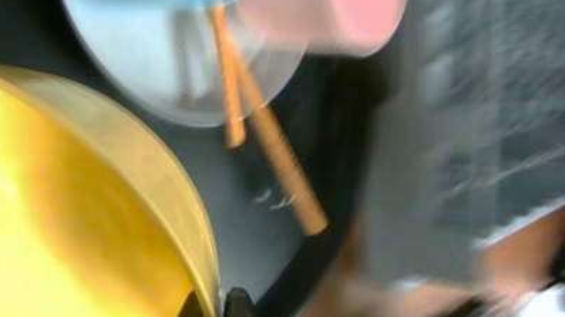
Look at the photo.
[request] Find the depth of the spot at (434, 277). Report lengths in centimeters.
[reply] The spot at (434, 277) sits about 39.6 cm away.
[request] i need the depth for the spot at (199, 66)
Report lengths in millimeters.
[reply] About 286 mm from the camera.
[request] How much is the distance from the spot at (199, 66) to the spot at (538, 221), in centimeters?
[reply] It comes to 68.0 cm.
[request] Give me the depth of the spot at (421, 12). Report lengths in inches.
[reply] The spot at (421, 12) sits about 15.1 in away.
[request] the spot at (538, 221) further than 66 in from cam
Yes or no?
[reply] No.
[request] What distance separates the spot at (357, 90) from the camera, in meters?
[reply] Its depth is about 0.396 m.
